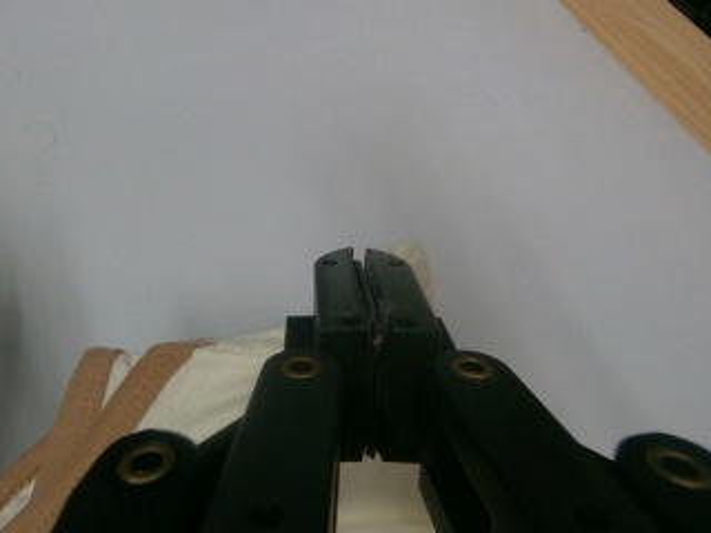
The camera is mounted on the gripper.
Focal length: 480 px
For this photo, is the surface at (254, 169) or the surface at (198, 287) closer to the camera?
The surface at (198, 287)
Tell me the depth offset from the surface at (485, 391) to the surface at (456, 283). Use inches.
Roughly 5.7 inches
distance the surface at (485, 391) and the surface at (198, 287)
Use inches.
Roughly 6.2 inches
Quick one: depth of the surface at (589, 43), in inches?
Roughly 11.8 inches
What's the camera depth reading for the surface at (696, 72), in inches?
Roughly 12.9 inches
